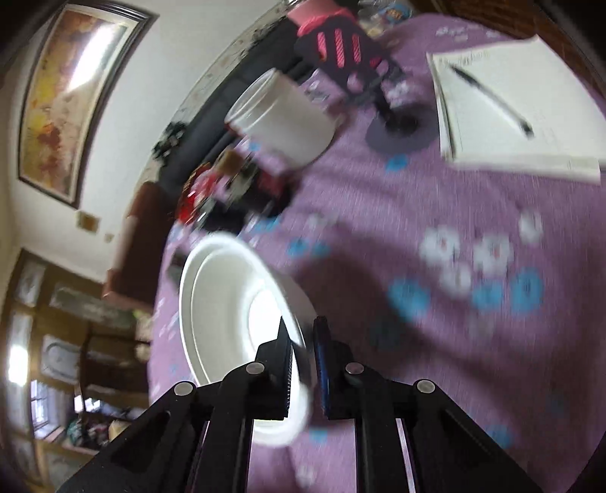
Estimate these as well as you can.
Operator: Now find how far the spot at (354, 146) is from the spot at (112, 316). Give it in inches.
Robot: 139.4 inches
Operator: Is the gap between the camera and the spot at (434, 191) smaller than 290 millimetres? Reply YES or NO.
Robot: YES
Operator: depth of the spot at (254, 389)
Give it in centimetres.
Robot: 7.1 centimetres
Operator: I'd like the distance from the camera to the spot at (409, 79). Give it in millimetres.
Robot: 188 millimetres
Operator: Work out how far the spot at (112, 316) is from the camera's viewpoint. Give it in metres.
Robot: 2.387 metres
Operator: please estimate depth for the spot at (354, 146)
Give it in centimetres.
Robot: 21.7 centimetres
